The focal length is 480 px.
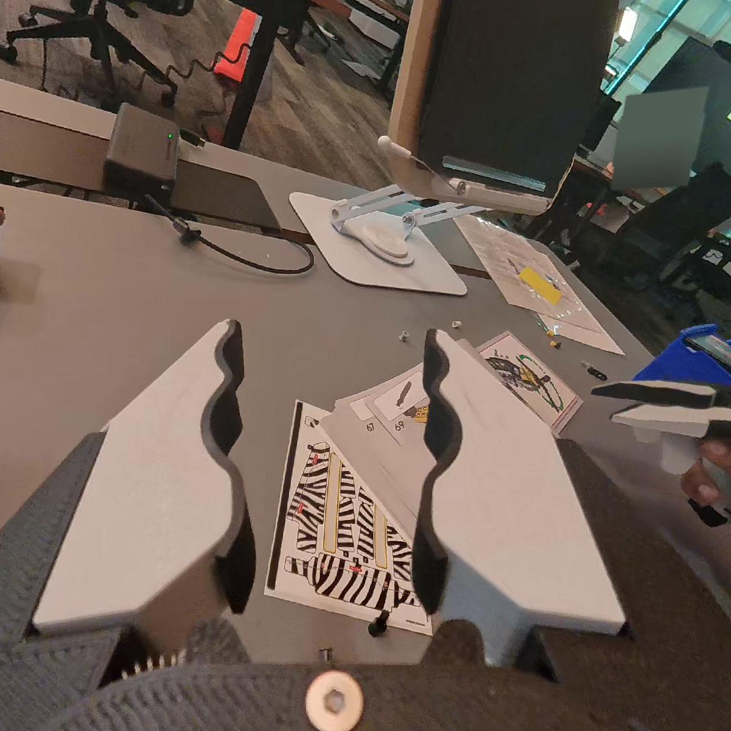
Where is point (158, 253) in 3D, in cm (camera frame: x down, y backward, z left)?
(-9.1, -38.6, 17.2)

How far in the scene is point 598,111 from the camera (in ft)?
10.84

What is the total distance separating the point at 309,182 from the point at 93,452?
2.007 ft

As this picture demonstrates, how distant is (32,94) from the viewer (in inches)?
17.73

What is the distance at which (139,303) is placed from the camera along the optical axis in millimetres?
339

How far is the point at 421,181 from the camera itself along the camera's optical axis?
40.9 centimetres

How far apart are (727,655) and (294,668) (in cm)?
5.3

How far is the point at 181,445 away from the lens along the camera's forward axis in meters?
0.09

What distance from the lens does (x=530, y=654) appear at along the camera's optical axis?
0.06 metres

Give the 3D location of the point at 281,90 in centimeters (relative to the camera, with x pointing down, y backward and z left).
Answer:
(-186.2, -327.2, 58.9)

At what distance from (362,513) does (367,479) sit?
0.03 meters

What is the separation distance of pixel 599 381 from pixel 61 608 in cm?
70.6

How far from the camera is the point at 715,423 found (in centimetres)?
37.6

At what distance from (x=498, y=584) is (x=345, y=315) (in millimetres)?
409

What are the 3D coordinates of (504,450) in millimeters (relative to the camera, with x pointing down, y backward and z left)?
(16, -90, -25)

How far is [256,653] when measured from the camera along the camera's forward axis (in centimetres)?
22.3

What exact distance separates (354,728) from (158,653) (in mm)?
30

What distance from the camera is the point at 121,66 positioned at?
2273 mm
